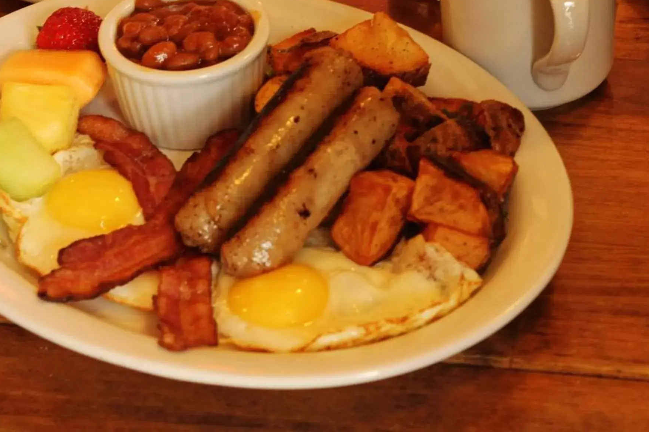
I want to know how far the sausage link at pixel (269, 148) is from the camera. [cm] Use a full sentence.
The distance from the camera to the sausage link at pixel (269, 148) is 69.7 centimeters.
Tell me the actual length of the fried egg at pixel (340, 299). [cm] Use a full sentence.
At full length, the fried egg at pixel (340, 299) measures close to 10.3 centimeters.
